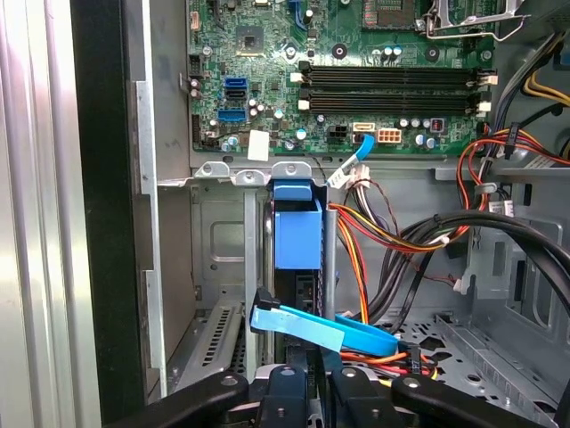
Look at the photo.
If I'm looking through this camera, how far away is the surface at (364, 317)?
25.4 cm
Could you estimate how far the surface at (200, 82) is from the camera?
29.0 cm
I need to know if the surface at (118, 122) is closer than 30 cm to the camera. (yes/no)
yes
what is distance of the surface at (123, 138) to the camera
13.7 cm
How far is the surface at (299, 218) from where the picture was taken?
16.1 cm
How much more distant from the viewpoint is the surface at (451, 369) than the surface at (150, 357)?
9.4 cm
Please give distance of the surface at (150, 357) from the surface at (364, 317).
15.3 cm
